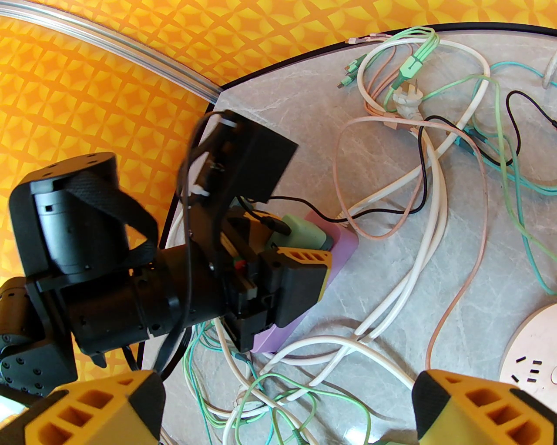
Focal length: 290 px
The remaining forward travel before the fingers are even with the plug at [300, 235] is 5.9 inches.
The remaining forward travel before the fingers are even with the strip at [343, 247] is 6.6 inches.
Centering the tool tip on the strip at [343, 247] calls for a sideways translation of 2.1 inches right.
Laterally, the plug at [300, 235] lies away from the gripper tips by 0.5 inches right.
